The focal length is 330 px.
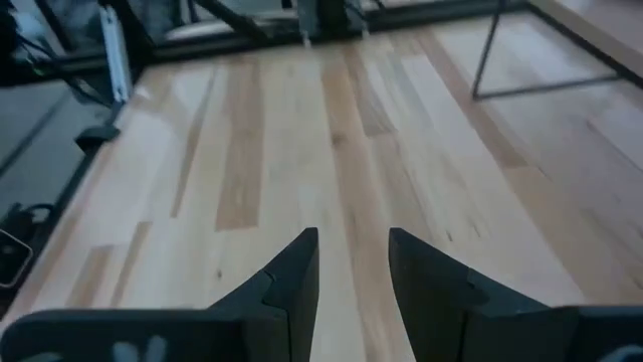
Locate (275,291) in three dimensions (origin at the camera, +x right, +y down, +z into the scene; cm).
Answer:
(-0.9, 2.2, 6.5)

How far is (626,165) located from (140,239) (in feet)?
1.623

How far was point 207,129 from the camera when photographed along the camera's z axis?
0.441 metres

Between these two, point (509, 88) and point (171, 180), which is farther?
point (509, 88)

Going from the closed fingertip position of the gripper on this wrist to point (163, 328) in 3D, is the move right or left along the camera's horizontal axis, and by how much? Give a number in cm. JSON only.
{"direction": "left", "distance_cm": 2.8}

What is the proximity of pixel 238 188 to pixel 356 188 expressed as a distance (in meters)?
0.128

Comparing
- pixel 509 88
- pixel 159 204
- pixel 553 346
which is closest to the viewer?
pixel 553 346

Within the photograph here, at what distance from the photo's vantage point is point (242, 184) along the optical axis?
362mm

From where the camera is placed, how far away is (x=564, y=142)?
357 millimetres

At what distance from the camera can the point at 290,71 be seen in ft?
1.716

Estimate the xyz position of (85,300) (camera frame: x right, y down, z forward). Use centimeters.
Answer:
(-20.9, 10.4, 28.5)

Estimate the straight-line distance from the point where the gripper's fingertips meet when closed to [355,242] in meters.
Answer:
0.193

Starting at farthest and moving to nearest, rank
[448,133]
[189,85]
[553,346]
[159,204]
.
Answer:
[189,85] > [448,133] > [159,204] > [553,346]

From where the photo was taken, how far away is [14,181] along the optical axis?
40.8cm

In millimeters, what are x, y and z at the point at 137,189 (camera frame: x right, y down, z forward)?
(-214, 9, 374)

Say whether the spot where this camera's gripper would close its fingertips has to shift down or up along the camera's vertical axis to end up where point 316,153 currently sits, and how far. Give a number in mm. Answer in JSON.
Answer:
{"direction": "up", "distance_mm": 52}

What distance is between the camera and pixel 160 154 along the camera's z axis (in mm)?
414

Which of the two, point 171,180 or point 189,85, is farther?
point 189,85

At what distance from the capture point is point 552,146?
355 millimetres

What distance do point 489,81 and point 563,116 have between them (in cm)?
10.3

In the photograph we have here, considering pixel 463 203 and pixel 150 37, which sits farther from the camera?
pixel 150 37

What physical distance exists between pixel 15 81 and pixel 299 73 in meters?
0.521

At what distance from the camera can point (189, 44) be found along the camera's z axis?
598mm

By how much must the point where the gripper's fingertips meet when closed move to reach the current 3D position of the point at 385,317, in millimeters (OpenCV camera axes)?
(38, 85, 141)

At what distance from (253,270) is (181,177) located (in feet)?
0.531

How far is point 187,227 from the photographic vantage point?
32.9 cm

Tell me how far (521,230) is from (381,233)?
12.4 cm
